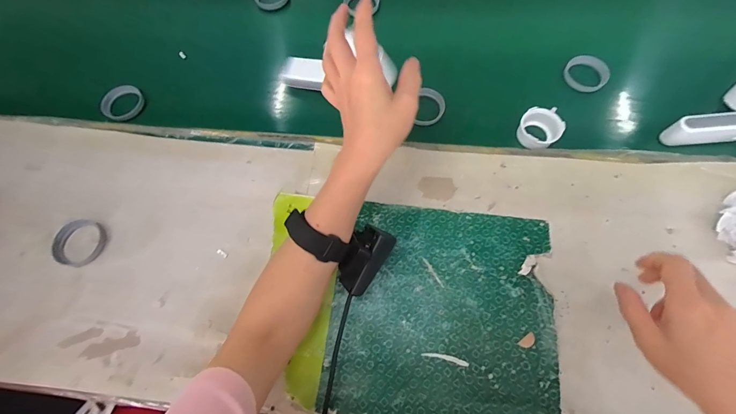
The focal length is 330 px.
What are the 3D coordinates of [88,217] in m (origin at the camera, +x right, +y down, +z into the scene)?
(-0.367, 0.014, 0.437)

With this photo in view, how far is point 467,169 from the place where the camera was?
1.425 feet

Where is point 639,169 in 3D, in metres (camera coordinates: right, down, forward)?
(0.343, -0.048, 0.420)

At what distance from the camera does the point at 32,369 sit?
14.70 inches

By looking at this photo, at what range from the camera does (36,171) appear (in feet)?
1.47

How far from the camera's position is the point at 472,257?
0.40 meters

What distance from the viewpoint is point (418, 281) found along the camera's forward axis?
1.289ft

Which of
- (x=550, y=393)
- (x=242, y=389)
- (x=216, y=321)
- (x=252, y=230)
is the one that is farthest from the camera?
(x=252, y=230)

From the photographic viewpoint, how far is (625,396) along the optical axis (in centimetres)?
34.3

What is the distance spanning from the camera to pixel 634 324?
295 mm

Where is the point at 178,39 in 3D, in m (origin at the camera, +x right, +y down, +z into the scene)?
(-0.602, -0.530, 1.055)

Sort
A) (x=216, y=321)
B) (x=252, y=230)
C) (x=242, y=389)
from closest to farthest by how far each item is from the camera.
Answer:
(x=242, y=389), (x=216, y=321), (x=252, y=230)

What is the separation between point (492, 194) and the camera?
0.42 meters

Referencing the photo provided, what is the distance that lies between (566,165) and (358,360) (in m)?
0.36

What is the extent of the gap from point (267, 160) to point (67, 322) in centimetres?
30.1

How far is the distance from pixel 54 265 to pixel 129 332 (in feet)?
0.42

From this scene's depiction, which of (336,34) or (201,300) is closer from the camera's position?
(336,34)

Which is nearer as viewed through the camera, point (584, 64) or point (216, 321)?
point (216, 321)

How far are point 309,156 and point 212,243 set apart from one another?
0.17 metres

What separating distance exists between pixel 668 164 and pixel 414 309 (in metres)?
0.37

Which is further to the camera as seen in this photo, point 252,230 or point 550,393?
point 252,230

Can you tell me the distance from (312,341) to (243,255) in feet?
0.44

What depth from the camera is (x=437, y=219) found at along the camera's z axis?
416mm
